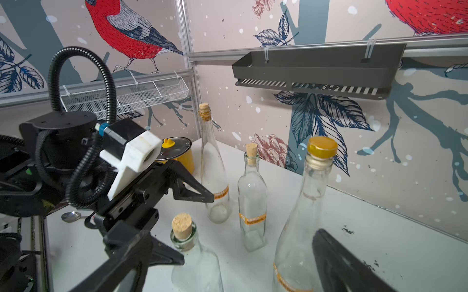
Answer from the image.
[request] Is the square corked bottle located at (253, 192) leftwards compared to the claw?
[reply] No.
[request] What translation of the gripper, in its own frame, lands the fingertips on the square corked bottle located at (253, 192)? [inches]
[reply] Right by 1.6 inches / down by 5.6 inches / forward by 7.7 inches.
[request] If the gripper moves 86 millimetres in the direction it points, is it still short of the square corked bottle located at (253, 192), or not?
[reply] Yes.
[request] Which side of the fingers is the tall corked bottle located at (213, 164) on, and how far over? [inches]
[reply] Left by 2.0 inches.
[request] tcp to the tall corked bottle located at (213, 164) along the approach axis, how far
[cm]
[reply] 28.2 centimetres.
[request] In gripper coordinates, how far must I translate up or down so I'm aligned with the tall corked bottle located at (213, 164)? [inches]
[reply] Down by 5.4 inches.
